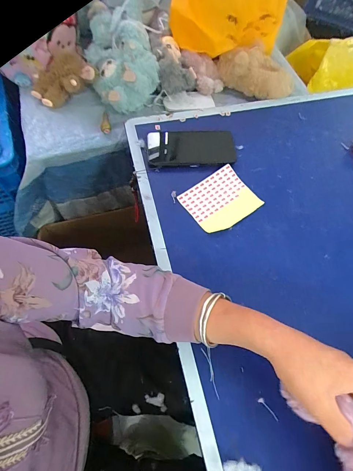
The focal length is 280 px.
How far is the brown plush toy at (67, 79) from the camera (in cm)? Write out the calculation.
Endpoints: (39, 100), (83, 58)
Real size ≈ 12.3 cm
Apparent size = √((83 - 39)² + (100 - 58)²) = 61 px
Distance from the camera = focal length × real size / apparent size = 280 × 12.3 / 61 = 56.5 cm
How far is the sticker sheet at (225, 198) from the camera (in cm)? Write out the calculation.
Endpoints: (194, 220), (245, 184)
Real size ≈ 11.0 cm
Apparent size = √((245 - 194)² + (220 - 184)²) = 62 px
Distance from the camera = focal length × real size / apparent size = 280 × 11.0 / 62 = 49.7 cm
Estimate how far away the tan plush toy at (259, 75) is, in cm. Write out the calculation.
Endpoints: (219, 77), (291, 77)
Real size ≈ 15.7 cm
Apparent size = 291 - 219 = 72 px
Distance from the camera = focal length × real size / apparent size = 280 × 15.7 / 72 = 61.1 cm
